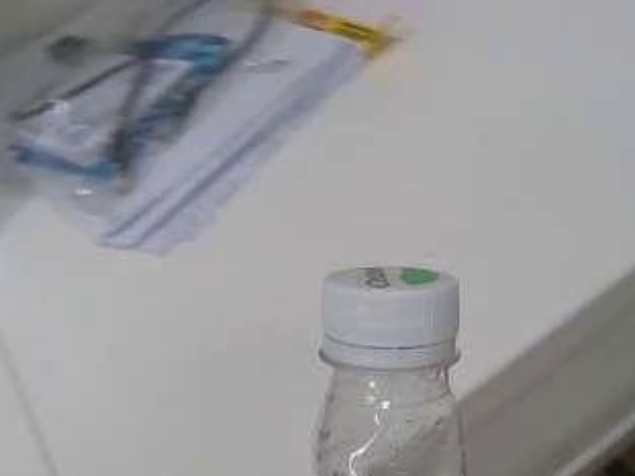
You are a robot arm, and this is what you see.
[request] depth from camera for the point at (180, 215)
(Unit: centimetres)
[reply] 50.2 cm
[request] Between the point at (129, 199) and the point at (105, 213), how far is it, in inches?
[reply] 0.7 in
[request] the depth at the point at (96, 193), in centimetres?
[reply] 52.9 cm
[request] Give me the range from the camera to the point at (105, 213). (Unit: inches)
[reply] 20.6 in
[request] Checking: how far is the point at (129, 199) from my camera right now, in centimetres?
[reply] 52.1 cm
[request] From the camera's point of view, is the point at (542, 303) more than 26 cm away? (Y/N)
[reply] Y
